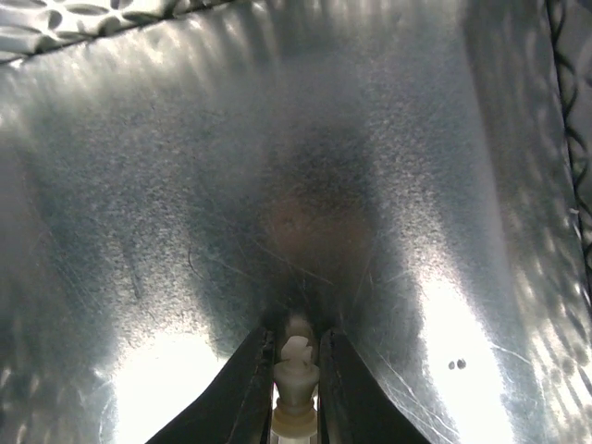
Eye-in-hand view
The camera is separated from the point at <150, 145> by 3.7 inches.
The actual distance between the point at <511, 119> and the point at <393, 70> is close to 1.2 inches.
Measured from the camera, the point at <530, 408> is 3.8 inches away.
